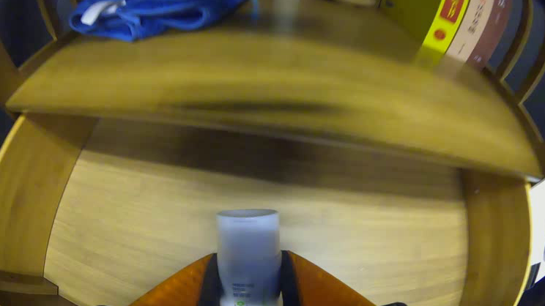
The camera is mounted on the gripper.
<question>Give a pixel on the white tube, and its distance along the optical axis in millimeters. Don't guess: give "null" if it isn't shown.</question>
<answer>(250, 249), 109 mm</answer>
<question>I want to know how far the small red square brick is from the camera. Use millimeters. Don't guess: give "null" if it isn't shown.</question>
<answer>null</answer>
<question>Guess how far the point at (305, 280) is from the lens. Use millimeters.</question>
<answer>100</answer>
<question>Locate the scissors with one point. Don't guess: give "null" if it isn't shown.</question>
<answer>null</answer>
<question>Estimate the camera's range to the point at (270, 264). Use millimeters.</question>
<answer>110</answer>
